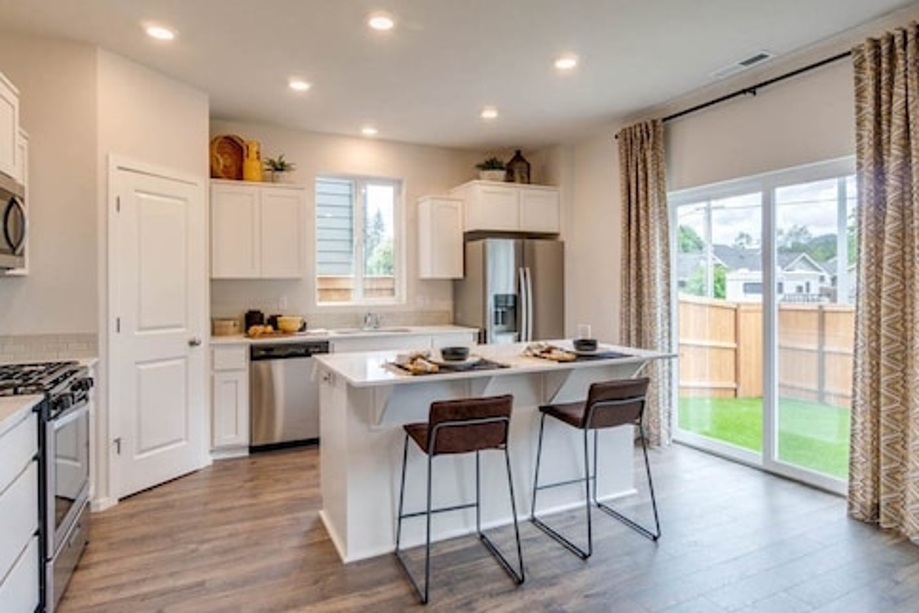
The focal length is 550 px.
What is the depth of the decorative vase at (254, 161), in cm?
472.7
